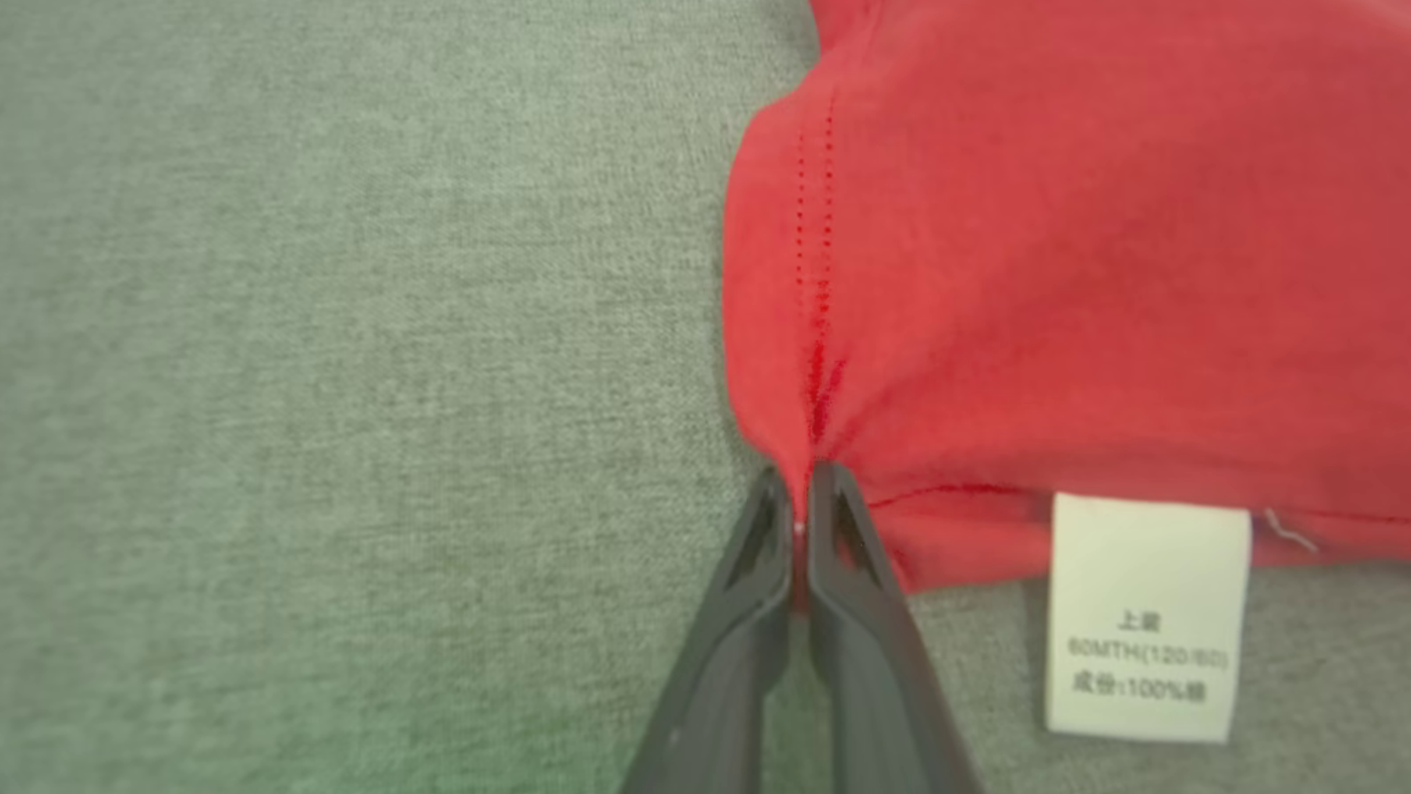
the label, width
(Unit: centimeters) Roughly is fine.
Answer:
3 centimetres.
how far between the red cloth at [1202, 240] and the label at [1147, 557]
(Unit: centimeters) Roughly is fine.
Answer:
5 centimetres.
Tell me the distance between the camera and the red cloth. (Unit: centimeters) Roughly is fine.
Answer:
11 centimetres.
